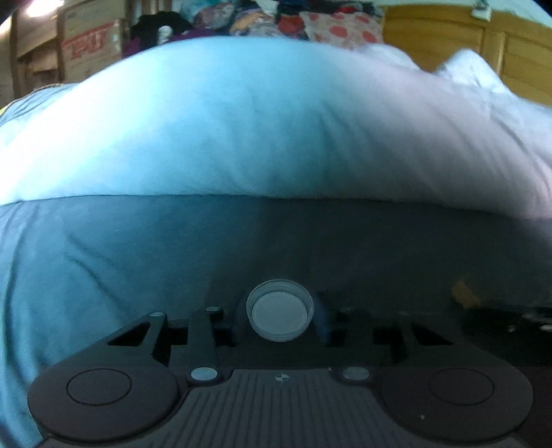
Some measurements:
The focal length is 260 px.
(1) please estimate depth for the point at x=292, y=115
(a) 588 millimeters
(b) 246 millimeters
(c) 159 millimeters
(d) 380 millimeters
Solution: (b) 246 millimeters
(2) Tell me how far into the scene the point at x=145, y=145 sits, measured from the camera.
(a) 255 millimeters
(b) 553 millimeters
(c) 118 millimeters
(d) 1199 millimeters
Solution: (a) 255 millimeters
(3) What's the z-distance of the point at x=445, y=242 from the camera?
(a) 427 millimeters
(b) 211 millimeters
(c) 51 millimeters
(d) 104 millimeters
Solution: (b) 211 millimeters
